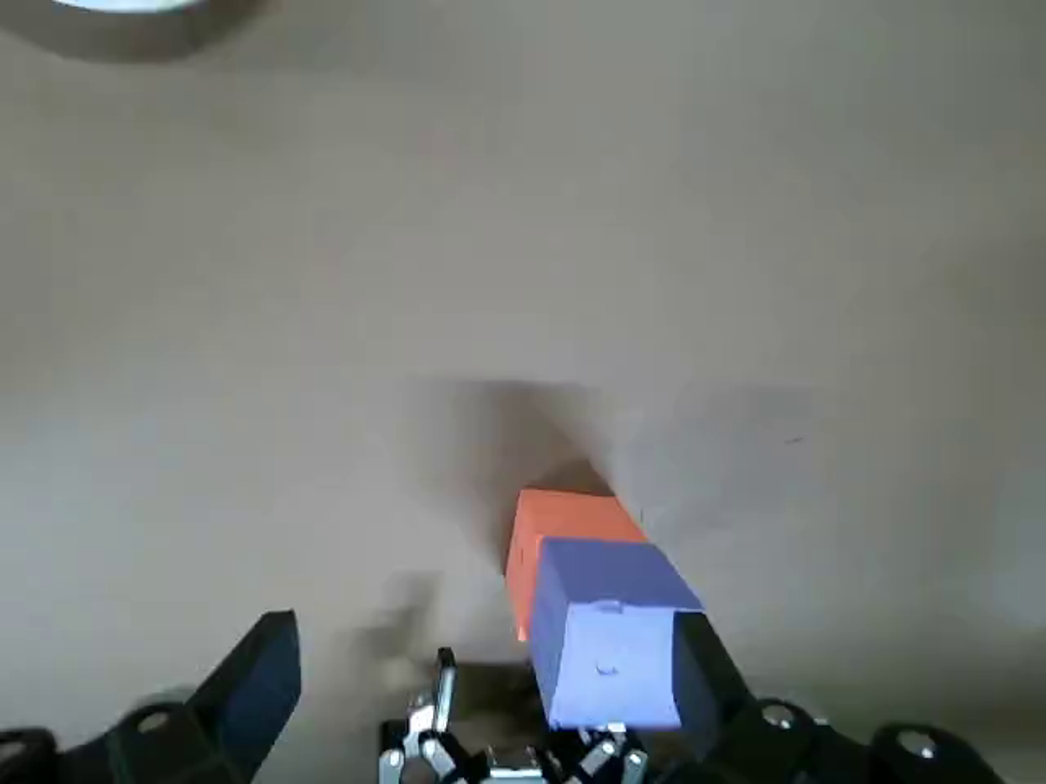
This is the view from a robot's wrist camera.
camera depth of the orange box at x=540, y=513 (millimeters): 326
